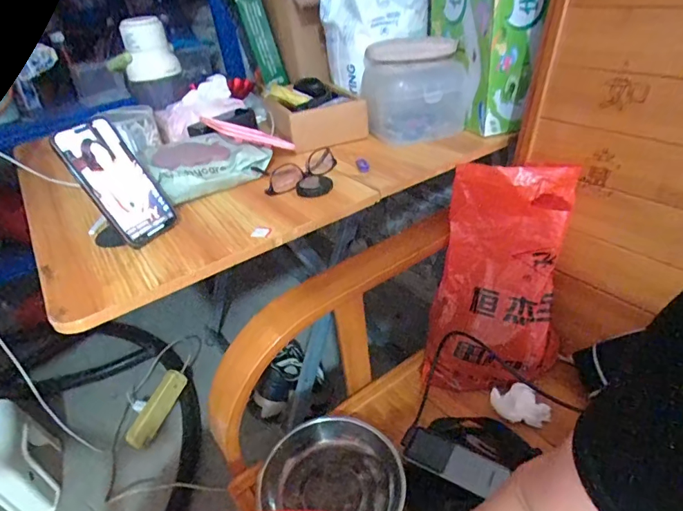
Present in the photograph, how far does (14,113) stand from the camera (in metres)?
1.458

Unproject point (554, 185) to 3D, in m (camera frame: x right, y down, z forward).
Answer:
(0.289, -0.095, 0.601)

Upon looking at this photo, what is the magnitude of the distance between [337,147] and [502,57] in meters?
0.300

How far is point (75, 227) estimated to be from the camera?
2.076 feet

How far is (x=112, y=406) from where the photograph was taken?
46.94 inches

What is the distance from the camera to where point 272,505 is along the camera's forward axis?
57.4 cm

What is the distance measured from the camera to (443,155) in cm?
71.2

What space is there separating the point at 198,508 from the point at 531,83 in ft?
3.387

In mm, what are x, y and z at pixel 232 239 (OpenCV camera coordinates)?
(-137, -20, 556)

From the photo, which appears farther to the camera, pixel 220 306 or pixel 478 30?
pixel 220 306

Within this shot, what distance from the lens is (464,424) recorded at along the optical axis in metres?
0.633

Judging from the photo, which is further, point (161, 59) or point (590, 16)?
point (161, 59)

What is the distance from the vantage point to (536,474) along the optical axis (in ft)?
1.071

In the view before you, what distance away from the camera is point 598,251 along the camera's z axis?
65.1 cm

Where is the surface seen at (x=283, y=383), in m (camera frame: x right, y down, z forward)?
(-0.132, 0.290, 1.001)

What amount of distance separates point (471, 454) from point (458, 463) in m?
0.020

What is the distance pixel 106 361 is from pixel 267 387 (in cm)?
65.2

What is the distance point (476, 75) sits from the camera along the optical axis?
723 mm

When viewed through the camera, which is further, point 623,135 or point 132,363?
point 132,363

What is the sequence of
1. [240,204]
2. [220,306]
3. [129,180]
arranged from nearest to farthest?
[129,180] < [240,204] < [220,306]

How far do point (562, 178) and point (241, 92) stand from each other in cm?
91.0

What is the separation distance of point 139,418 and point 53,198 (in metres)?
0.604

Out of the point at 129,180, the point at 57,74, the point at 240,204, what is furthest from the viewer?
the point at 57,74
